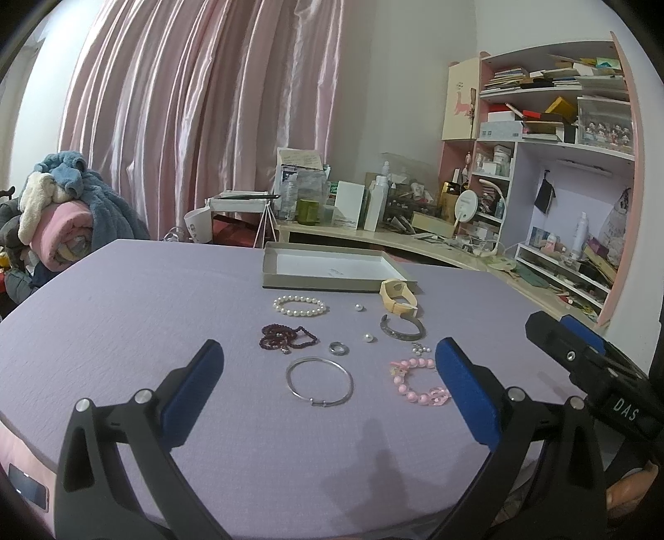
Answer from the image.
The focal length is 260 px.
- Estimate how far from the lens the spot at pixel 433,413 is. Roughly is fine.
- approximately 0.22 m
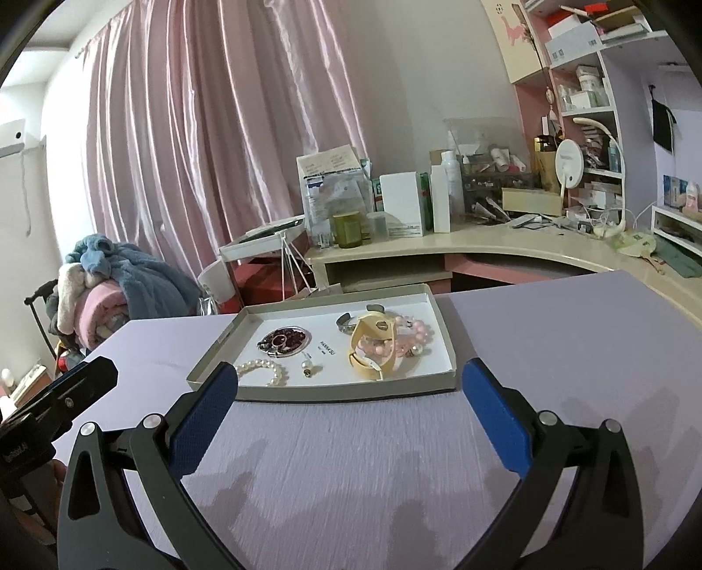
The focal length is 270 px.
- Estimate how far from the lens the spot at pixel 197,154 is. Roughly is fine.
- approximately 0.88 m
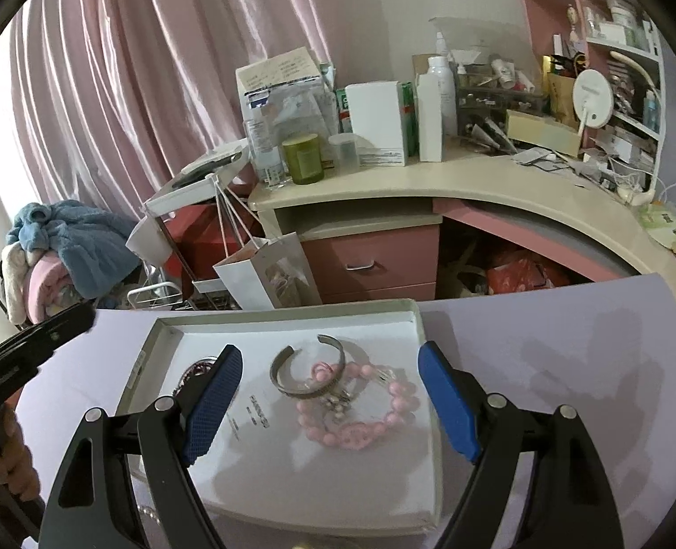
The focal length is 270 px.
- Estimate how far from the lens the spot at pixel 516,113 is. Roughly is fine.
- approximately 0.51 m
